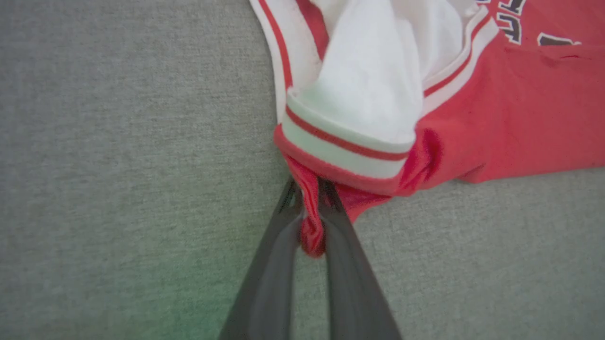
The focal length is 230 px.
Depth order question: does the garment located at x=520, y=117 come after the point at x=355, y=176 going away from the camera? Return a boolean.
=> True
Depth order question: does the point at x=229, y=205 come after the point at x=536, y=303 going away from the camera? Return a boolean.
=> False
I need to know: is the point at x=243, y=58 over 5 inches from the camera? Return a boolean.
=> False
